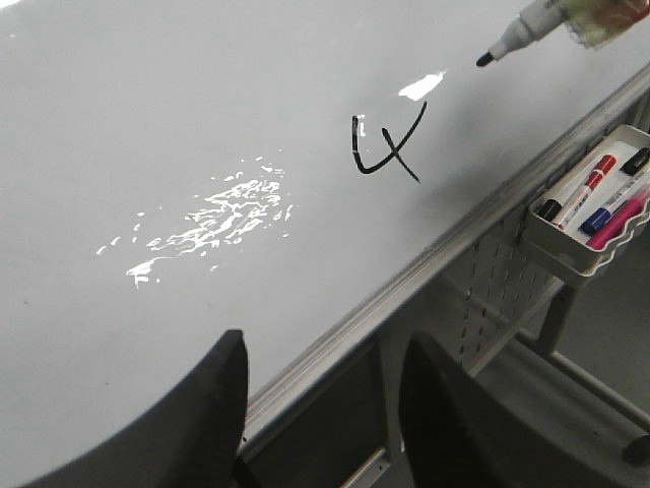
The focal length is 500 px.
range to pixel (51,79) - 10 in.
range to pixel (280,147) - 11 in.
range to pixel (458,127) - 13 in.
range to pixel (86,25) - 10 in.
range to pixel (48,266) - 9 in.
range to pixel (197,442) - 3 in.
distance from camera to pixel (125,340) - 10 in.
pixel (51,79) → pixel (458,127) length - 9 in.
